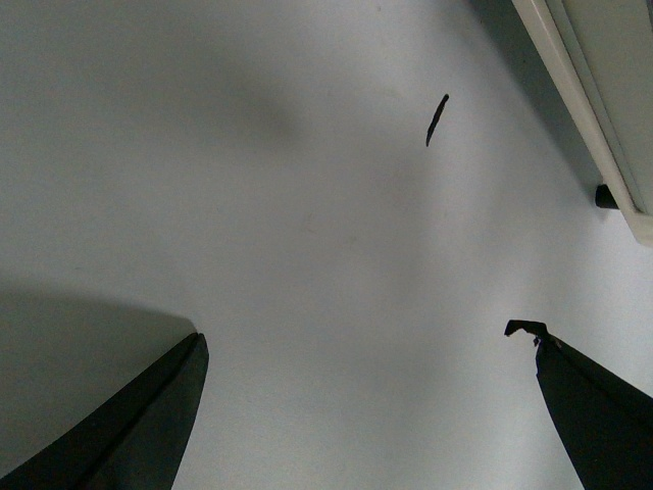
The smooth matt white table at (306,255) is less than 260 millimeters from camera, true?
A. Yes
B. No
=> A
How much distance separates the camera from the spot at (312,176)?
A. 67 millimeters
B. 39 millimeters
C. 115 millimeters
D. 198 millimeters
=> C
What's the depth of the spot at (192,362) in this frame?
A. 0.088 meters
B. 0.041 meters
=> A
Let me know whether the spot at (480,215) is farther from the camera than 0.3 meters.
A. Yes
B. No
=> B
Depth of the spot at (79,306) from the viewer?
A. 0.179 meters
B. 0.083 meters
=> B
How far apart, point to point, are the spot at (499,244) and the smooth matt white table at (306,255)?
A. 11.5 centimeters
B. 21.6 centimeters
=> A
